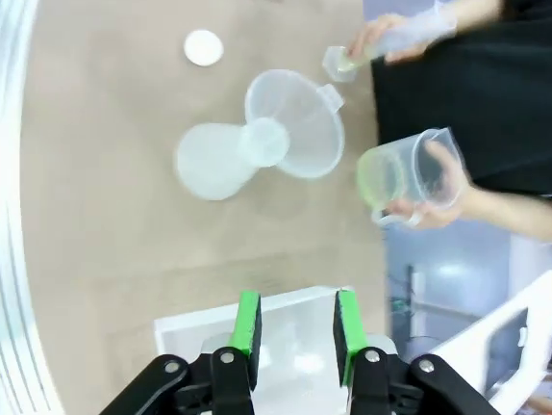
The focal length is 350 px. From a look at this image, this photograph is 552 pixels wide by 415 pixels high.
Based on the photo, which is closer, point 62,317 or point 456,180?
point 62,317

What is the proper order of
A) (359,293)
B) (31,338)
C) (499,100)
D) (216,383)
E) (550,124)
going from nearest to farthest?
(216,383), (31,338), (550,124), (499,100), (359,293)

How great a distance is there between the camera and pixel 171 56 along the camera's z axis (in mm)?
442

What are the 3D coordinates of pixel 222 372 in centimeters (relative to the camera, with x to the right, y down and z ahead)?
(-1.7, 5.2, 10.1)

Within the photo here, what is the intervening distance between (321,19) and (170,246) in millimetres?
474

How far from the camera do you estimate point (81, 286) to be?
380 millimetres

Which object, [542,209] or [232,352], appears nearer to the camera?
[232,352]

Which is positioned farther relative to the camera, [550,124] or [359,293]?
[359,293]

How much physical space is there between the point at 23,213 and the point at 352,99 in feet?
1.822

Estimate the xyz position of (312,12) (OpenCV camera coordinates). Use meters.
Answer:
(0.063, -0.357, 0.565)

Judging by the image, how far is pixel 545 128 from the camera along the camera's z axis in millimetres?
382

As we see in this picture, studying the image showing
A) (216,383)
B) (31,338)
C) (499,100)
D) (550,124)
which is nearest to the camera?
(216,383)

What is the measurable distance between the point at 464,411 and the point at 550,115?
19.07 inches

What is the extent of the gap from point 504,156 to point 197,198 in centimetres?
45.6

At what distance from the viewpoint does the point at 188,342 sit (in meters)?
0.445

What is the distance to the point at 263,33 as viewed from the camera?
0.515 m

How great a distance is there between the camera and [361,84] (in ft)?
2.033

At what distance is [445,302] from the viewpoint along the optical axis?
2127 mm

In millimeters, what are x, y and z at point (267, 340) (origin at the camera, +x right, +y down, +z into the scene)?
(-13, 202, 505)

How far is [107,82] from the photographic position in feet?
1.308

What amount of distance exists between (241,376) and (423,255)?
2.126m

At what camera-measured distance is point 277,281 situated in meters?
0.519

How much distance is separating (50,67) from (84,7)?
10.0cm
